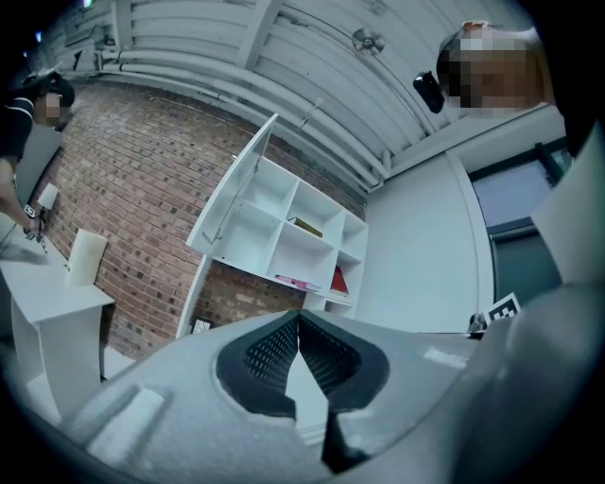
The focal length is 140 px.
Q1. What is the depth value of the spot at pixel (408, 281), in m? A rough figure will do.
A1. 0.94 meters

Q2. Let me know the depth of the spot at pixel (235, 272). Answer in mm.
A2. 889 millimeters

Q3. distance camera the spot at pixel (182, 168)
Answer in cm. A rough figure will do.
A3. 81 centimeters

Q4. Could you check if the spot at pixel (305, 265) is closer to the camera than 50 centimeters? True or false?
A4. False

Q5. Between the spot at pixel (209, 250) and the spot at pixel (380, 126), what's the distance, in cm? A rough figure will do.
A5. 183 centimeters

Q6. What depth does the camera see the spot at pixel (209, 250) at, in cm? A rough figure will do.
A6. 54 centimeters

